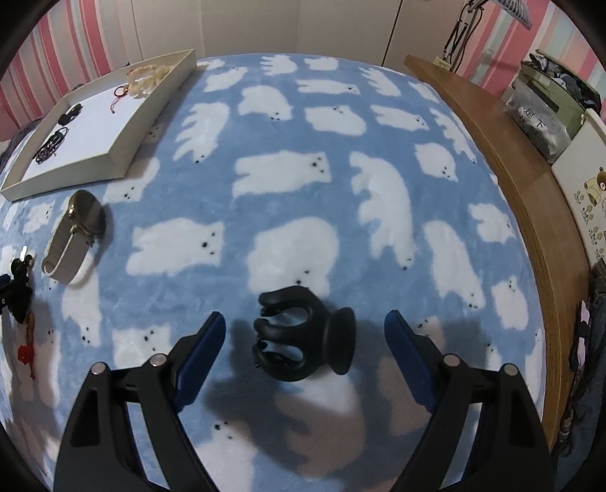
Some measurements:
The camera is separated from the point at <191, 67> by 24 cm.
When the point at <452, 196> and the point at <212, 71> are compared by camera distance, the farther is the point at <212, 71>.
The real-world distance between the point at <191, 67> and the point at <197, 436> is approximately 44 cm.
